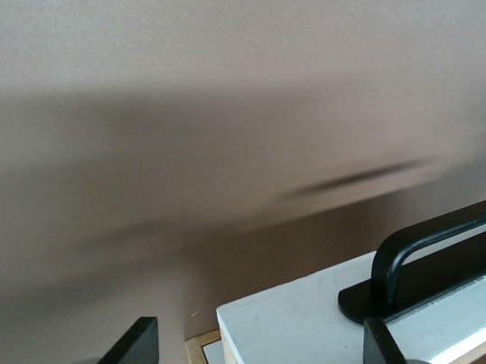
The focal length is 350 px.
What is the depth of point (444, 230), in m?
0.20
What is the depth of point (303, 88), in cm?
29.4
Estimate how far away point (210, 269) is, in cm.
30.9
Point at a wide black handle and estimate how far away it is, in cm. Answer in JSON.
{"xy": [397, 288], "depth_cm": 19.8}
